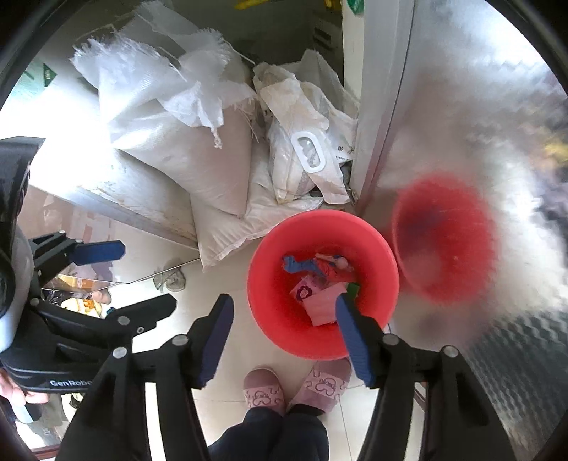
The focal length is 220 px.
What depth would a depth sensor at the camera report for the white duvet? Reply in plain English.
This photo doesn't show any white duvet.
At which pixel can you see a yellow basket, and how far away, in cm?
I can't answer that: there isn't a yellow basket in the photo.
Find any white sacks and give the pixel.
(184, 142)
Give the pixel coordinates of the tiled floor.
(220, 284)
